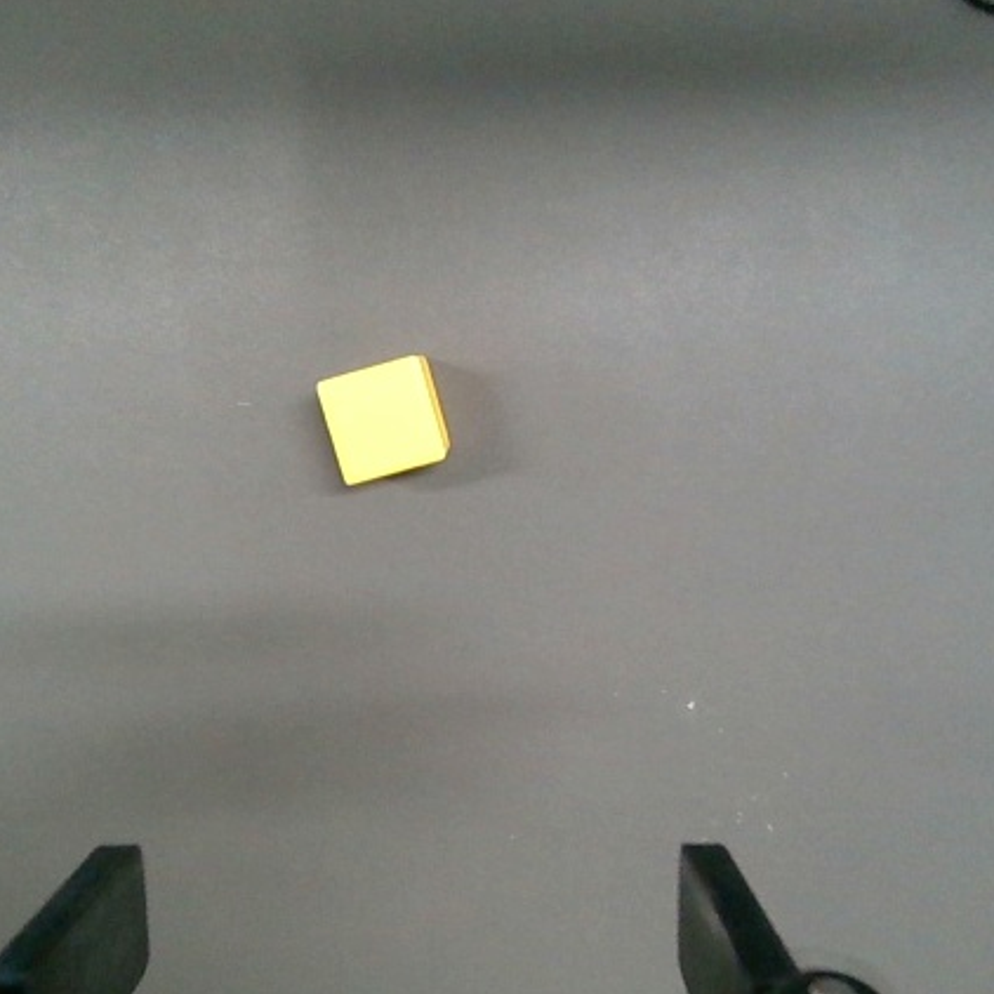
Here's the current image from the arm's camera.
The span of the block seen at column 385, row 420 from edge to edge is 55 millimetres.
